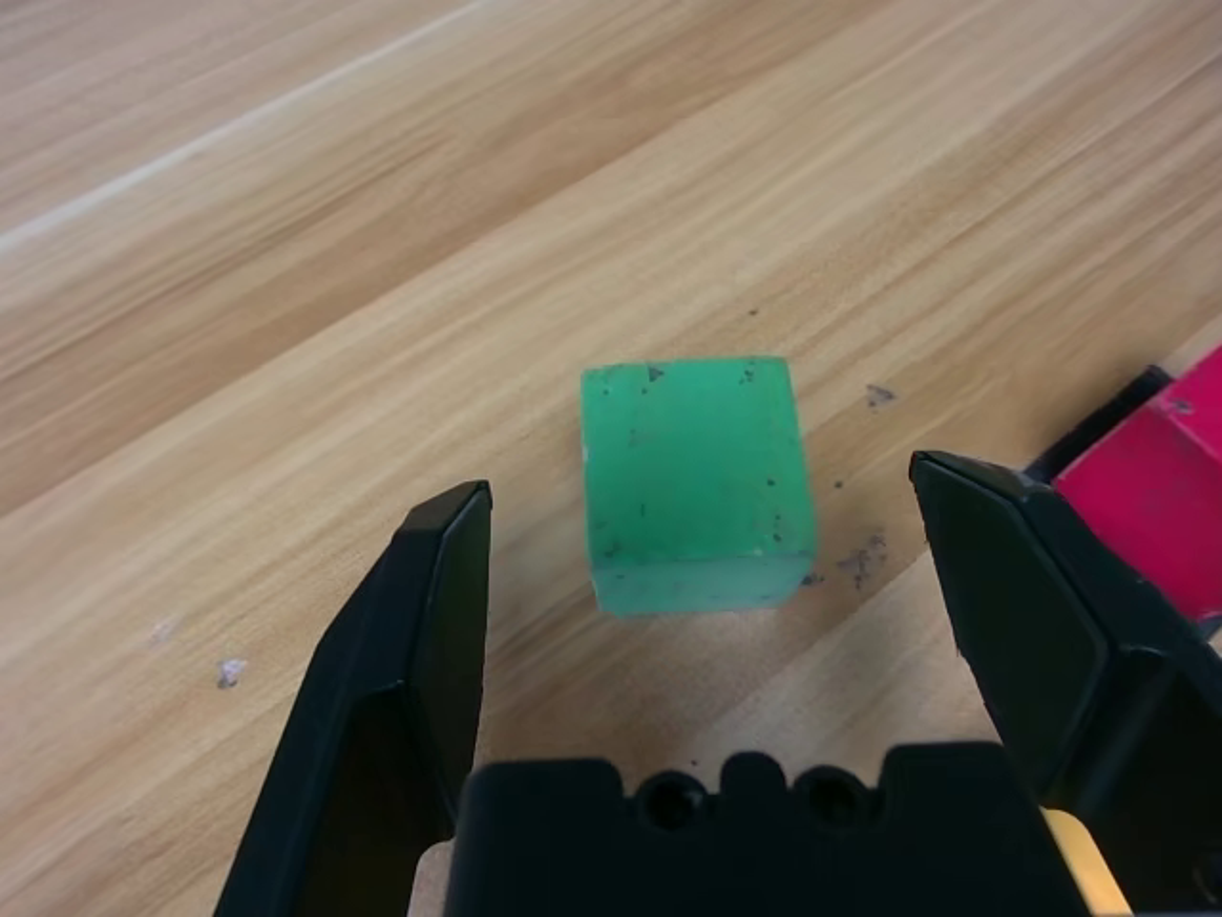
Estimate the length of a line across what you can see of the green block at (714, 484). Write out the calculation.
Physical size ≈ 3.9 cm
Edge pixels: (587, 492), (806, 479)
Apparent size = √((806 − 587)² + (492 − 479)²) = 219 px
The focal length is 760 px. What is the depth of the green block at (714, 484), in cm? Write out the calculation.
Depth = focal length × physical size ÷ apparent size = 760 × 3.9 ÷ 219 = 13.5 cm
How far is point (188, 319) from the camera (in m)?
0.201
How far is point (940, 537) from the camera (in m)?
0.114
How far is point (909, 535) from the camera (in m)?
0.169
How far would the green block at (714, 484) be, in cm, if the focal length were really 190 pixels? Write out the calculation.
Depth = focal length × physical size ÷ apparent size = 190 × 3.9 ÷ 219 = 3.4 cm
